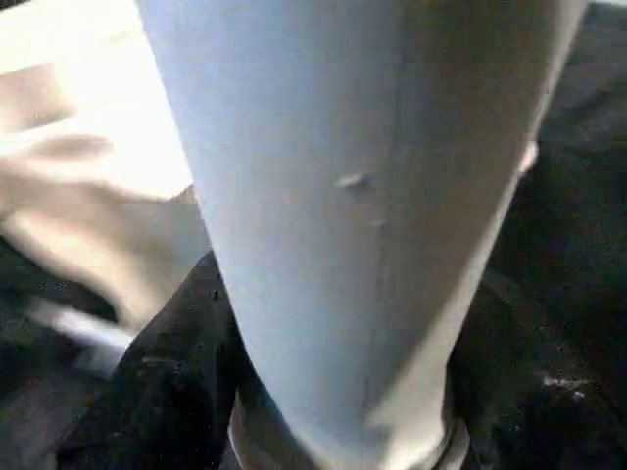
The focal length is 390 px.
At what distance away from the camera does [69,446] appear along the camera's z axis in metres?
0.054

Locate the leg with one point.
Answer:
[362, 215]
